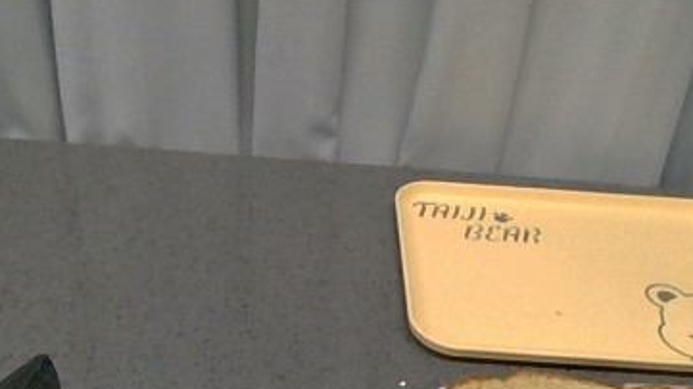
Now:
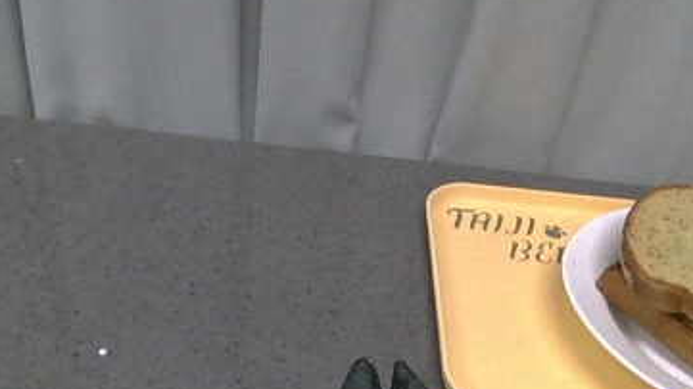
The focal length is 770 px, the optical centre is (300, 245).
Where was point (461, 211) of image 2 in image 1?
[425, 204]
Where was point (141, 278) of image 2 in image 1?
[165, 261]
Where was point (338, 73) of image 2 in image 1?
[320, 95]
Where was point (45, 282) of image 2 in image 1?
[88, 265]
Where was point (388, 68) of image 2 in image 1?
[361, 89]
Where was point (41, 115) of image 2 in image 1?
[72, 139]
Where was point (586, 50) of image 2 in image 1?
[522, 69]
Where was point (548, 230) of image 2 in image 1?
[496, 216]
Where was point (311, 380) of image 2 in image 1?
[306, 329]
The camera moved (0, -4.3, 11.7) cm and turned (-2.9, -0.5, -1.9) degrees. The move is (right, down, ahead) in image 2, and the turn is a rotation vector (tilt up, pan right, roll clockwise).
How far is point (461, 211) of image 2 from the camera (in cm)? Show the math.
Match in image 1: (425, 204)
Lens distortion: small
With the camera's turn undone = (425, 204) rotated by (2.9, 0.5, 1.9) degrees = (434, 169)
Disparity in y = 169 − 211 = -42 px
Pixels from centre = 169 − 245 = -76 px
Depth = (focal length × move down − pixels from centre × move ahead) ÷ disparity = (770 × (-4.3) − (-76) × 11.7) ÷ (-42) = (-3311 − (-889.2)) ÷ (-42) = -2421.8 ÷ (-42) = 57.7 cm
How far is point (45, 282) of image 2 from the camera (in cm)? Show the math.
Match in image 1: (88, 265)
Lens distortion: small
With the camera's turn undone = (88, 265) rotated by (2.9, 0.5, 1.9) degrees = (95, 219)
Disparity in y = 219 − 282 = -63 px
Pixels from centre = 219 − 245 = -26 px
Depth = (focal length × move down − pixels from centre × move ahead) ÷ disparity = (770 × (-4.3) − (-26) × 11.7) ÷ (-63) = (-3311 − (-304.2)) ÷ (-63) = -3006.8 ÷ (-63) = 47.7 cm
